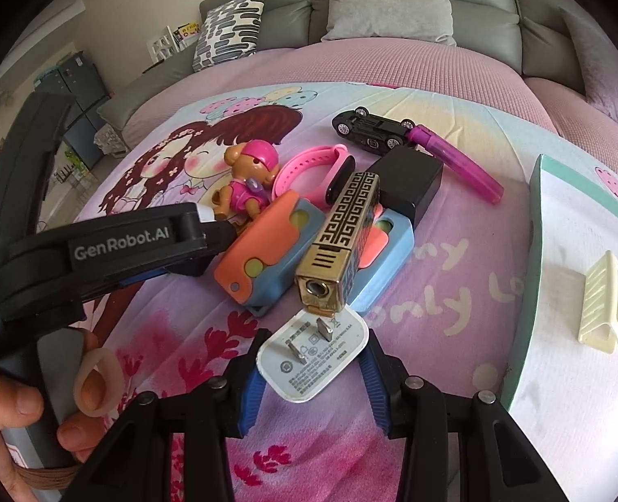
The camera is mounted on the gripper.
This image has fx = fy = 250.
Operator: Does point (x=403, y=400) lie beyond 2 inches of the camera? Answer yes or no.
Robot: Yes.
Operator: Which object, point (x=242, y=345) or point (x=117, y=238), has more distance to the camera? Tell me briefly.
Robot: Point (x=242, y=345), it's more distant.
Operator: Let me know the depth of point (x=420, y=389). Tell me briefly.
Robot: Maybe 2.6 inches.
Operator: Point (x=512, y=380) or point (x=124, y=385): which one is farther away from the camera? Tell me briefly.
Robot: That's point (x=124, y=385).
Operator: Is point (x=210, y=111) less than 30 inches away from where the picture was taken? Answer yes or no.
Robot: Yes.
Operator: Distance of point (x=117, y=238) relative to point (x=210, y=111)? Tell me briefly.
Robot: Around 14.8 inches, point to point.
